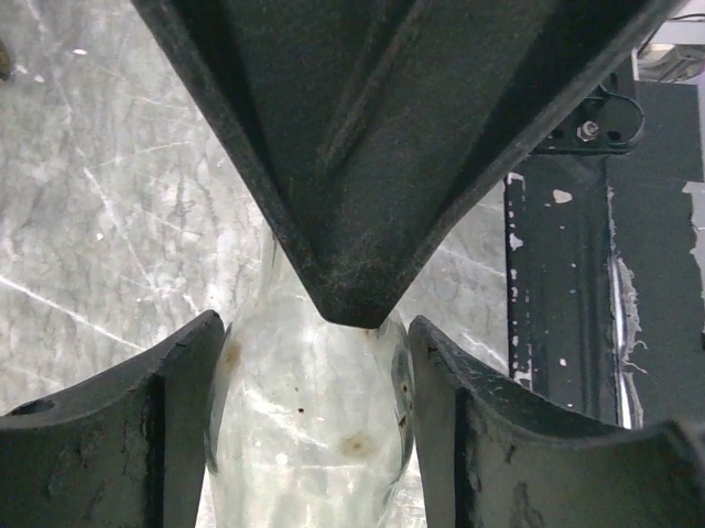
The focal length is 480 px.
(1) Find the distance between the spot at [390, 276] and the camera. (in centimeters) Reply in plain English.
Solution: The distance between the lens and the spot at [390, 276] is 8.4 cm.
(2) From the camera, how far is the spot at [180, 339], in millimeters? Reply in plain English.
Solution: The depth of the spot at [180, 339] is 115 mm.
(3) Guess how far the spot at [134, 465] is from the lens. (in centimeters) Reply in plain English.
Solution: The spot at [134, 465] lies at roughly 7.7 cm from the camera.
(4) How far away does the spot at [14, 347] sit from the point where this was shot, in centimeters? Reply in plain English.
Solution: The depth of the spot at [14, 347] is 27.5 cm.
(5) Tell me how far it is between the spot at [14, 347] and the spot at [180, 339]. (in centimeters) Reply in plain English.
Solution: The actual distance between the spot at [14, 347] and the spot at [180, 339] is close to 22.8 cm.
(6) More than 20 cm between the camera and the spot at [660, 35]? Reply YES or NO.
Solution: YES
